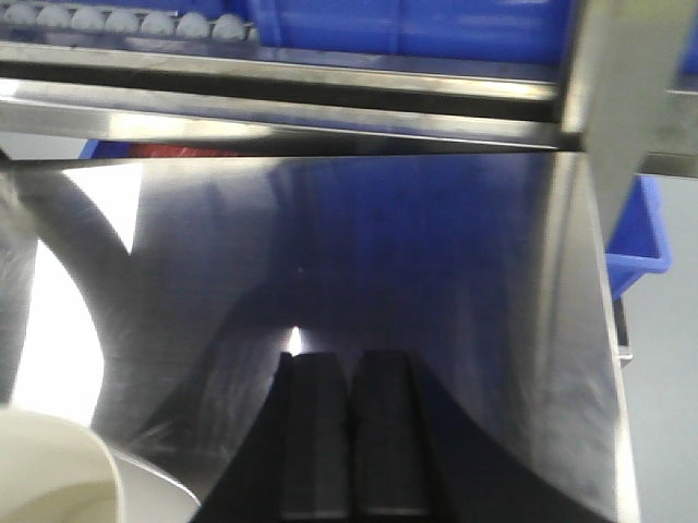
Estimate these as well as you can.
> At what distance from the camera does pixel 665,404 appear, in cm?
102.7
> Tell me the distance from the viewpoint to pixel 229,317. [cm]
38.2
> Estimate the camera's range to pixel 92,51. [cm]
48.6
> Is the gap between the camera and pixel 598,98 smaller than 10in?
no
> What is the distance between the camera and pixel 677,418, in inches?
39.9
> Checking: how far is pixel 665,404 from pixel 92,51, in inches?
43.0
